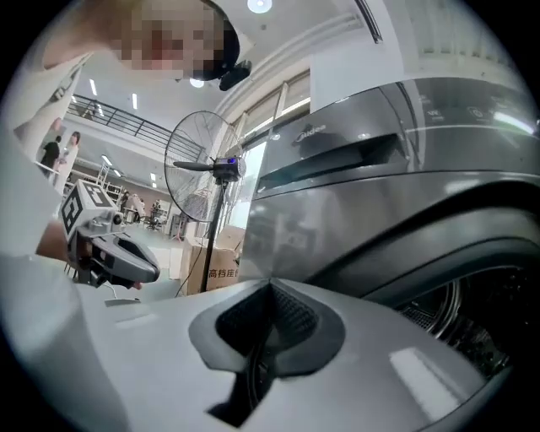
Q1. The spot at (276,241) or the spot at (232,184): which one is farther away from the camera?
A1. spot at (232,184)

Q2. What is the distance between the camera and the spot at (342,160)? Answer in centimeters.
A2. 11.1

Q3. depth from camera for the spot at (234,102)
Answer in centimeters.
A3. 341.5

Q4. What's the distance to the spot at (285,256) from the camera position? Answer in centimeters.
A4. 12.8

